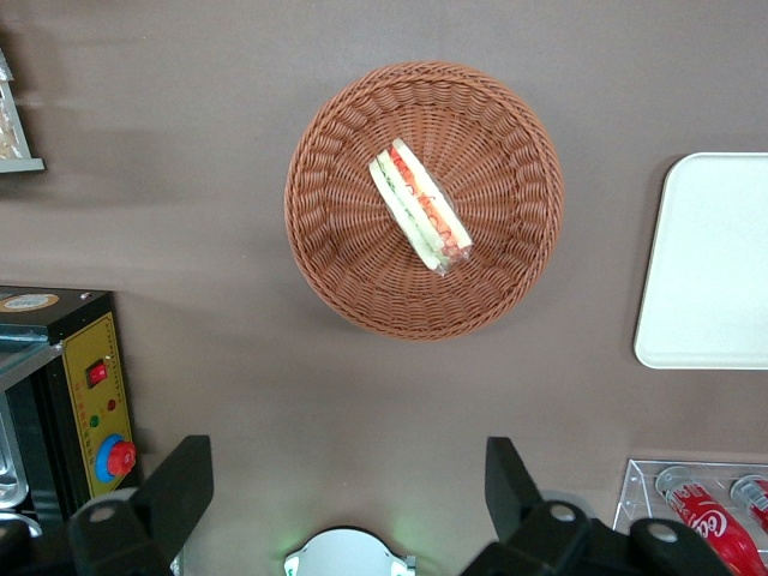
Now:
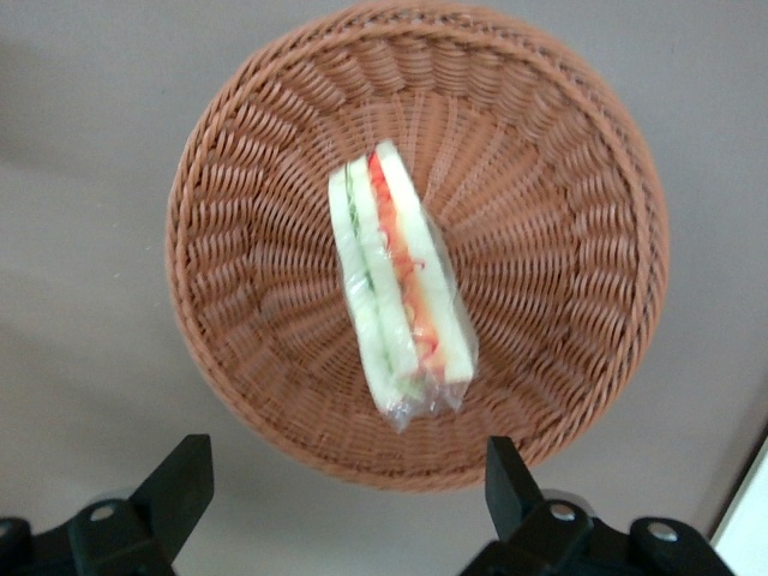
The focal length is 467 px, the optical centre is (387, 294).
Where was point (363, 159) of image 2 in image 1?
[385, 151]
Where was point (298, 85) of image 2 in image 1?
[343, 119]
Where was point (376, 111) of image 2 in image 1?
[385, 122]
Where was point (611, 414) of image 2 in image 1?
[559, 269]
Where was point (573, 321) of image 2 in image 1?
[522, 216]
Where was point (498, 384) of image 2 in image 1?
[489, 265]
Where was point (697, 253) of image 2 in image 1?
[583, 161]
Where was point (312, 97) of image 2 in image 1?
[350, 123]
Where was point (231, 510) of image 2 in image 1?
[341, 392]
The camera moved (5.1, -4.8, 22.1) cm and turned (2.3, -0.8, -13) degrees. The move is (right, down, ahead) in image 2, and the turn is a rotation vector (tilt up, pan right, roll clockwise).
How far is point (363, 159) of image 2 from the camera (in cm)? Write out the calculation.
In image 1: (385, 151)
Lens distortion: small
Corrected for the turn = (385, 151) rotated by (-2.3, 0.8, 13) degrees = (421, 175)
Parallax in x = 421 - 363 = 58 px
Pixels from centre = 421 - 387 = 34 px
Depth = (focal length * move right - pixels from centre * move ahead) / parallax = (467 * 5.1 - 34 * 22.1) / 58 = (2381.7 - 751.4) / 58 = 1630.3 / 58 = 28.1 cm
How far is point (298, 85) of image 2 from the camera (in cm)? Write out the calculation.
In image 1: (343, 119)
Lens distortion: small
Corrected for the turn = (343, 119) rotated by (-2.3, 0.8, 13) degrees = (388, 135)
Parallax in x = 388 - 298 = 90 px
Pixels from centre = 388 - 387 = 1 px
Depth = (focal length * move right - pixels from centre * move ahead) / parallax = (467 * 5.1 - 1 * 22.1) / 90 = (2381.7 - 22.1) / 90 = 2359.6 / 90 = 26.2 cm
